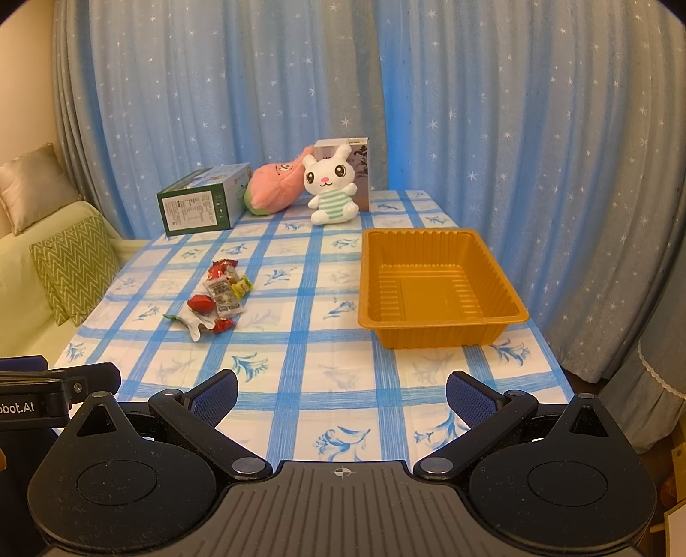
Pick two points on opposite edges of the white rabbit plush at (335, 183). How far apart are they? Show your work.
Physical span ≈ 11.5 cm
Opposite edges: (305, 188), (352, 181)
Span in pixels = √((352 − 305)² + (188 − 181)²) = 48 px
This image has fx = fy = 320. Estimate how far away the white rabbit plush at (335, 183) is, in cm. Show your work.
Distance from the camera = focal length × physical span ÷ span in pixels = 320 × 11.5 ÷ 48 = 76.7 cm
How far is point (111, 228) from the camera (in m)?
1.315
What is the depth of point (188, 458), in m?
0.056
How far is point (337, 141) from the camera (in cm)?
76.9
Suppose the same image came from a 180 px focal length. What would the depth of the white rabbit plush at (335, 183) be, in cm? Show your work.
Distance from the camera = focal length × physical span ÷ span in pixels = 180 × 11.5 ÷ 48 = 43.1 cm
